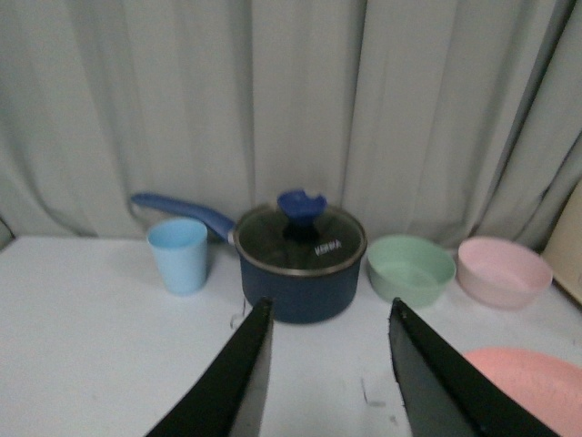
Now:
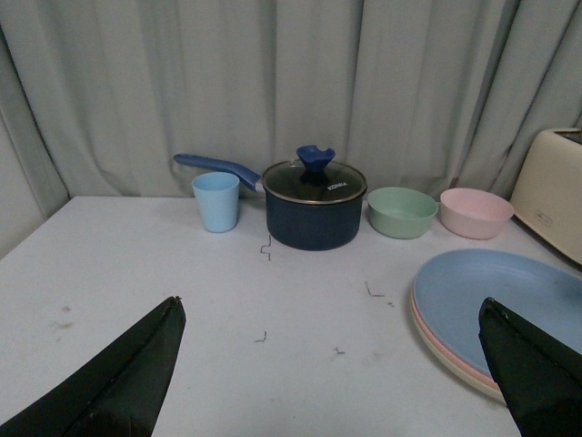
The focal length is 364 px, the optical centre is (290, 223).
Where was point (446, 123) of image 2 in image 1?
[469, 162]
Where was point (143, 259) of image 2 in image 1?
[80, 335]
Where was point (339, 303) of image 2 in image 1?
[325, 417]
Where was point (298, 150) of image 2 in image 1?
[280, 198]
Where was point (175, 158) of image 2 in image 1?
[132, 199]
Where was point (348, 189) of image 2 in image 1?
[342, 252]
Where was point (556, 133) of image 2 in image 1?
out of view
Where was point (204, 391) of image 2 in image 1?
out of view
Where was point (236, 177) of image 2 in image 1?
[205, 227]
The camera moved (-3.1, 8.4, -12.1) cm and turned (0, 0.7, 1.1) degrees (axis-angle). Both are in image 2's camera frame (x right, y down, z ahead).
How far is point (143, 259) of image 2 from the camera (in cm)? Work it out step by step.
Match in image 1: (80, 335)
Lens distortion: small
Without the rotation = (80, 335) rotated by (0, -0.7, -1.1) degrees = (76, 340)
Parallax in y = 340 - 259 = 81 px
Pixels from centre = 340 - 223 = 117 px
Depth = (focal length * move down - pixels from centre * move ahead) / parallax = (364 * 8.4 - 117 * (-12.1)) / 81 = (3057.6 - (-1415.7)) / 81 = 4473.3 / 81 = 55.2 cm
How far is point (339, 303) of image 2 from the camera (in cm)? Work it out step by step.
Match in image 1: (325, 417)
Lens distortion: small
Without the rotation = (325, 417) rotated by (0, -0.7, -1.1) degrees = (324, 416)
Parallax in y = 416 - 303 = 113 px
Pixels from centre = 416 - 223 = 193 px
Depth = (focal length * move down - pixels from centre * move ahead) / parallax = (364 * 8.4 - 193 * (-12.1)) / 113 = (3057.6 - (-2335.3)) / 113 = 5392.9 / 113 = 47.7 cm
